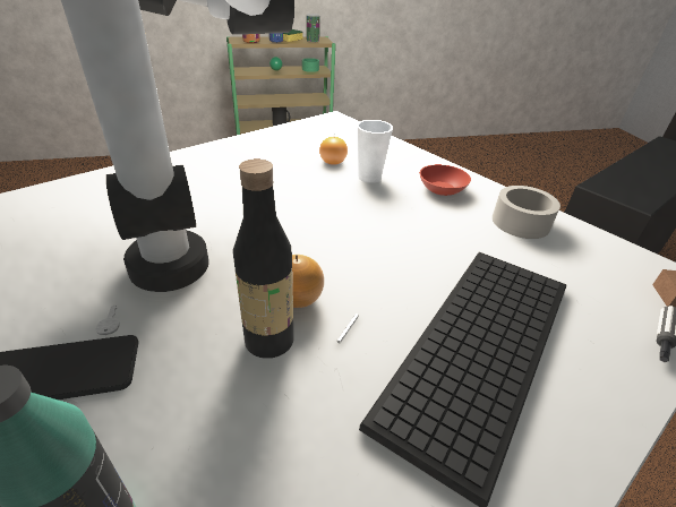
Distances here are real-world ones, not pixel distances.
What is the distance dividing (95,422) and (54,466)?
193 millimetres

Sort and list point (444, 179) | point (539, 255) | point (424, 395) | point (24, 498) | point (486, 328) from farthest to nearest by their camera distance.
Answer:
point (444, 179), point (539, 255), point (486, 328), point (424, 395), point (24, 498)

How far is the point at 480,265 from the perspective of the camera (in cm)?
62.8

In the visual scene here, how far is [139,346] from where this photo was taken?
49.9 cm

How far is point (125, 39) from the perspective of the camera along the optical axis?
392 millimetres

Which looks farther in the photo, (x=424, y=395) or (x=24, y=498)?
(x=424, y=395)

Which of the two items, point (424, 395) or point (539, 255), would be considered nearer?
point (424, 395)

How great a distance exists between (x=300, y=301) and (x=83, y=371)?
0.827ft

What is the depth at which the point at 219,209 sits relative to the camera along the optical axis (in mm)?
747

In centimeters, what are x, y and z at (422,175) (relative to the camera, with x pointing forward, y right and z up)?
(84.4, 16.9, 15.4)

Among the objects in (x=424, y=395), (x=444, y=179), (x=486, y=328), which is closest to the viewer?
(x=424, y=395)

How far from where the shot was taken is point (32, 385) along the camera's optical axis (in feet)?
1.450

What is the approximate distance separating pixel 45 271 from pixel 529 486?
65.6 cm

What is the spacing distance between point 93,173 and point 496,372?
80.5cm

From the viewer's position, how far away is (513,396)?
1.476 feet

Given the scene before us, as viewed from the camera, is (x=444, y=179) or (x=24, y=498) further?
(x=444, y=179)

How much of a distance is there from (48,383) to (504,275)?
582 millimetres

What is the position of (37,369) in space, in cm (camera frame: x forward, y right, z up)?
(45.8, -32.7, -12.7)

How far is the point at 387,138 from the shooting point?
79.8 cm

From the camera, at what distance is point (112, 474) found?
30.9 centimetres

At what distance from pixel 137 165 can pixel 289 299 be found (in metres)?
0.228

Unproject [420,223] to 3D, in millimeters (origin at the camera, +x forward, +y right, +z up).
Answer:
(743, 145, 52)

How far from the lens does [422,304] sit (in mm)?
579
